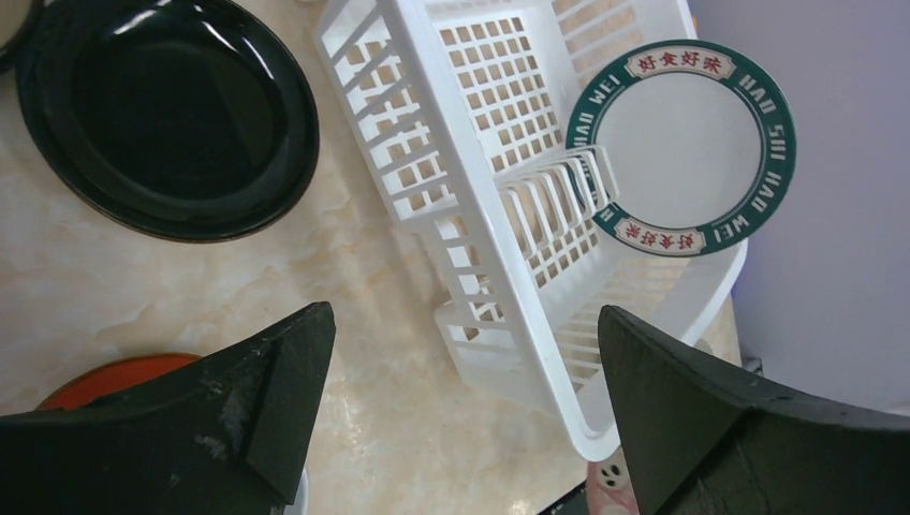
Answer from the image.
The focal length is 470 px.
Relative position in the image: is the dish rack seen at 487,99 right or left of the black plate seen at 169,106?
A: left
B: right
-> B
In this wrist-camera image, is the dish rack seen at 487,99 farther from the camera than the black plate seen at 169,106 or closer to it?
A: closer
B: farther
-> B
